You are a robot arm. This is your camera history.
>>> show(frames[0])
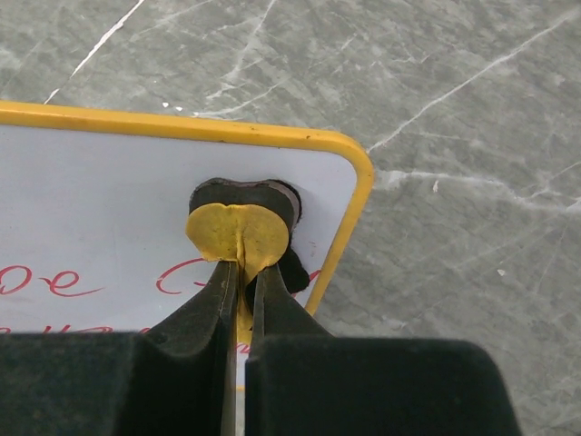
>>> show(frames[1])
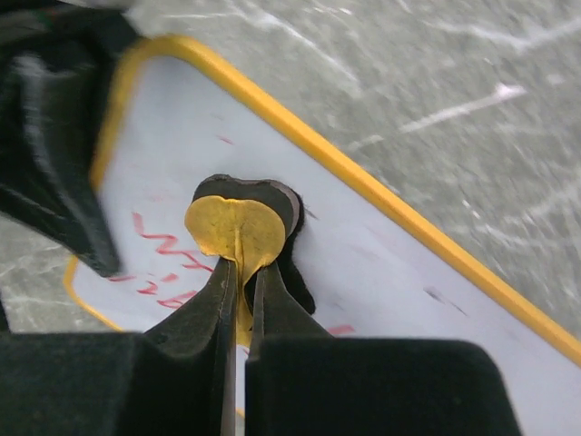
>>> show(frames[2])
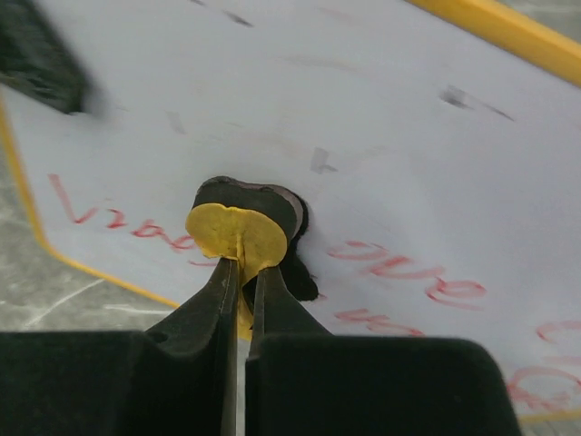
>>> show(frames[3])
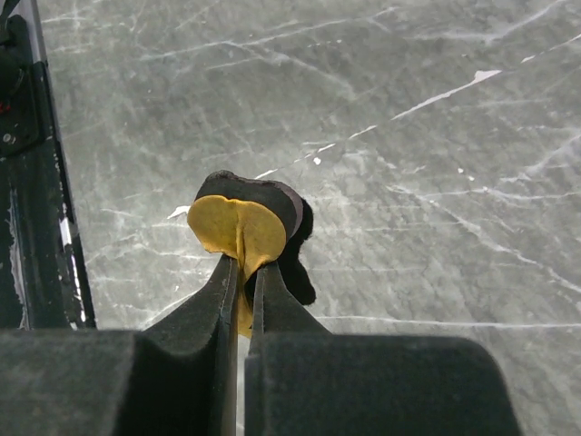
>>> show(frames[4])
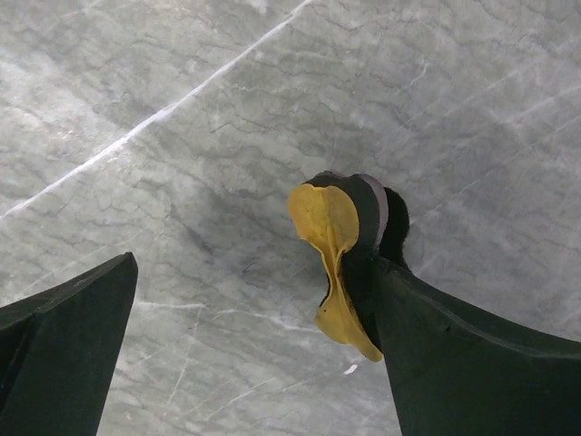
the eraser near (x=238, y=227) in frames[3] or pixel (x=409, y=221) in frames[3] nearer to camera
The eraser near (x=238, y=227) in frames[3], it seems.
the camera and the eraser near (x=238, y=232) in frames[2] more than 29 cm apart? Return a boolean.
false
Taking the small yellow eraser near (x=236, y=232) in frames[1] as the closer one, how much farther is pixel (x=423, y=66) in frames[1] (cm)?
By about 18.0 cm.
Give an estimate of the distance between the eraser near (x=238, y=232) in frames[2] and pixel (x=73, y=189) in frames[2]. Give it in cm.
7.9 cm
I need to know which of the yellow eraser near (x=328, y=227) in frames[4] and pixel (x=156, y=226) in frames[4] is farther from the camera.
It's pixel (x=156, y=226) in frames[4].
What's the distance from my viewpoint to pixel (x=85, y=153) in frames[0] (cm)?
13.4 cm from the camera.
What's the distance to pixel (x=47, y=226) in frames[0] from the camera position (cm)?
15.2 cm or so.
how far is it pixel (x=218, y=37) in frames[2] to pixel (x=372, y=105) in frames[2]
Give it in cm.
My estimate is 4.4 cm.
